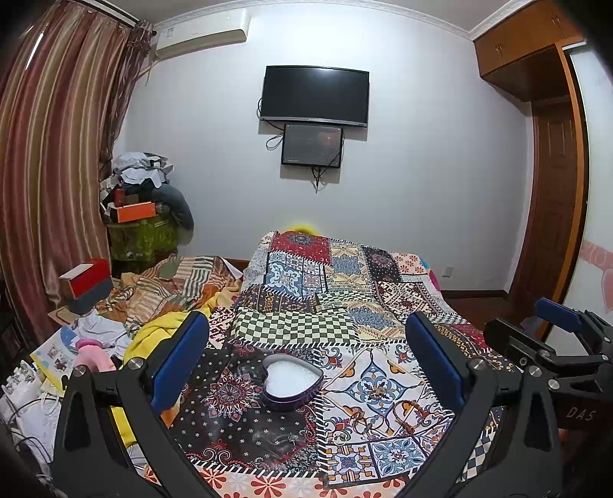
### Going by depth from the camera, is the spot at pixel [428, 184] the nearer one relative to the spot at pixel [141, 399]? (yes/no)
No

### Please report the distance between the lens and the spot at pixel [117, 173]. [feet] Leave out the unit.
4.0

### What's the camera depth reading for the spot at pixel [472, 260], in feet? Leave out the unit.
5.6

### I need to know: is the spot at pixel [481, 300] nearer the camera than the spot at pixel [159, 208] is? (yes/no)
No

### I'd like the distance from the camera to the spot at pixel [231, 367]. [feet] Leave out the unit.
1.1

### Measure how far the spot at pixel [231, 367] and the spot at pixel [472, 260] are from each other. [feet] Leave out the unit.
6.9

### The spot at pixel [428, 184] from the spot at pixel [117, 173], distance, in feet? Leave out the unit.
7.5

